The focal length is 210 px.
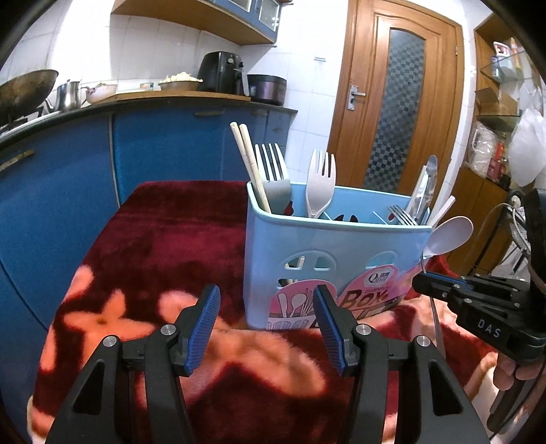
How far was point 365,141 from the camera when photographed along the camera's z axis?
120.0 centimetres

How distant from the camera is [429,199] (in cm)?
17.8

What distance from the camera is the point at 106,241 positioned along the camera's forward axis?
0.220 m

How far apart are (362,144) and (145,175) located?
1.284 metres

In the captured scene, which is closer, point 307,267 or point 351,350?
point 351,350

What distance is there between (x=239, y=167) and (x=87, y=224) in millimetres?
725

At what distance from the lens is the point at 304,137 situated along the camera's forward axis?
53.67 inches

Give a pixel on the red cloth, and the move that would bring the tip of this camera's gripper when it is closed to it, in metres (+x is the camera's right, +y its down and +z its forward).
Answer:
(164,246), offset (-0.126, -0.020, 0.103)

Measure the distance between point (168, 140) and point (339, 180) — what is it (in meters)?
1.188

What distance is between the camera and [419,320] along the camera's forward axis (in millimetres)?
177

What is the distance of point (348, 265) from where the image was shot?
0.136 metres

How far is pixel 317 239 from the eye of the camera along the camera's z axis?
0.121 metres

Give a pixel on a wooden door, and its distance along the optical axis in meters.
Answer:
(399, 102), 0.970 meters

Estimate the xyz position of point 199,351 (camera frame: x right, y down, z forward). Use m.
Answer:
(-0.029, 0.049, 0.074)

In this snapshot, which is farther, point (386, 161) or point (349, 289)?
point (386, 161)

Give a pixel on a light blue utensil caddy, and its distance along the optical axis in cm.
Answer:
(328, 260), 13.0 cm

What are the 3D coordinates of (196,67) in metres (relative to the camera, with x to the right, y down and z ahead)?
(-0.447, -1.028, 0.945)

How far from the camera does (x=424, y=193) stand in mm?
180

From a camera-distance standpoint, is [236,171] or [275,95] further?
[275,95]

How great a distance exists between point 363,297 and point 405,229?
0.069 metres
